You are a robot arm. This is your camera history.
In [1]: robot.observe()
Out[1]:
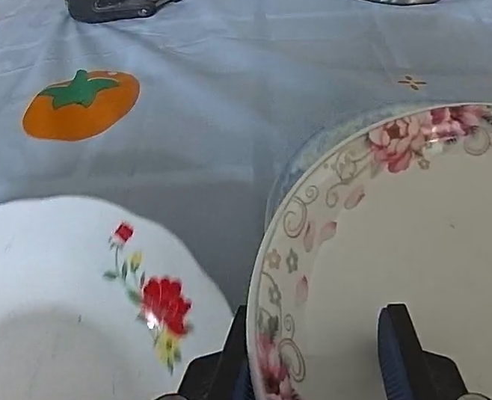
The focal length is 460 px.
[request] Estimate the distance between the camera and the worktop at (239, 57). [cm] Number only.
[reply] 33.3
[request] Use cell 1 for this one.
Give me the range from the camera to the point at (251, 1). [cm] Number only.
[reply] 42.0
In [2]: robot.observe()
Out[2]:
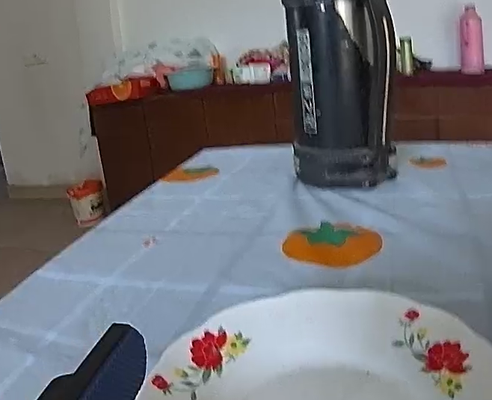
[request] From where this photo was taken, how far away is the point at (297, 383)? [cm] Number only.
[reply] 23.9
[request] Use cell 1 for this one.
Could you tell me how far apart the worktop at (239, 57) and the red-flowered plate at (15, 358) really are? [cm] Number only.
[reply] 25.4
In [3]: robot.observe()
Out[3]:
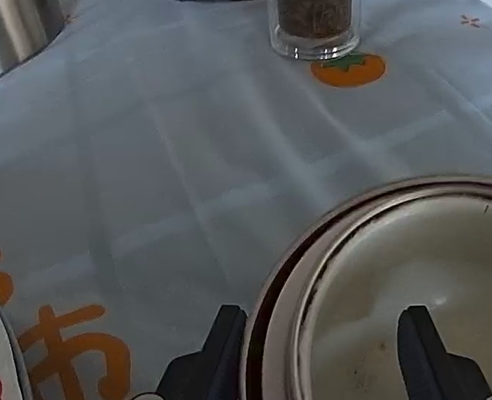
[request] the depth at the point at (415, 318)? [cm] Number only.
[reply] 10.0
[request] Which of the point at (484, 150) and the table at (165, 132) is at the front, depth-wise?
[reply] point at (484, 150)
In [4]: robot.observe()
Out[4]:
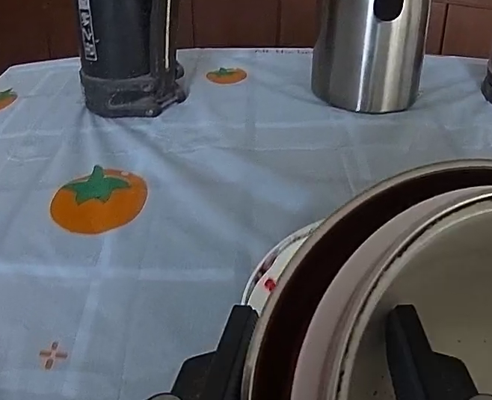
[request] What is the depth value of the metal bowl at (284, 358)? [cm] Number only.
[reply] 8.8
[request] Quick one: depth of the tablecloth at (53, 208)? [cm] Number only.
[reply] 38.2
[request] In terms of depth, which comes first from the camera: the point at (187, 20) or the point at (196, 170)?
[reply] point at (196, 170)
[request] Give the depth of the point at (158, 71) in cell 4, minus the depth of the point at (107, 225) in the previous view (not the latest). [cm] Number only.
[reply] 25.7
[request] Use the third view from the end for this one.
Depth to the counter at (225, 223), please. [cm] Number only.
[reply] 48.5
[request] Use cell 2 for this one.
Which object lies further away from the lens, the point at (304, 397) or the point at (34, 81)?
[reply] point at (34, 81)
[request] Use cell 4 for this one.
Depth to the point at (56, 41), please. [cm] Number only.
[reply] 218.1
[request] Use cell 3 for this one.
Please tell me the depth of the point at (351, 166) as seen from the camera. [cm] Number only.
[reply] 23.1
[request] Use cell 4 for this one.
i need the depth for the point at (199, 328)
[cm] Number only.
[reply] 28.0
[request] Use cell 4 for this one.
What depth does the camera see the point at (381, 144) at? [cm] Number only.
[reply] 44.4
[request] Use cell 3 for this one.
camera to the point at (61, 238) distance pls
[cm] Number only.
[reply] 22.4
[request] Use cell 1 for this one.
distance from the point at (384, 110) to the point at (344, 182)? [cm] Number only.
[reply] 14.5
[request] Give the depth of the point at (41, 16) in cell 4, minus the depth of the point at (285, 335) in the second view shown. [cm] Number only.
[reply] 183.1
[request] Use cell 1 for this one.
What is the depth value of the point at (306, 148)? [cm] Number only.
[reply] 25.2
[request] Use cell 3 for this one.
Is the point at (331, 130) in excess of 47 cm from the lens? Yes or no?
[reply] No.
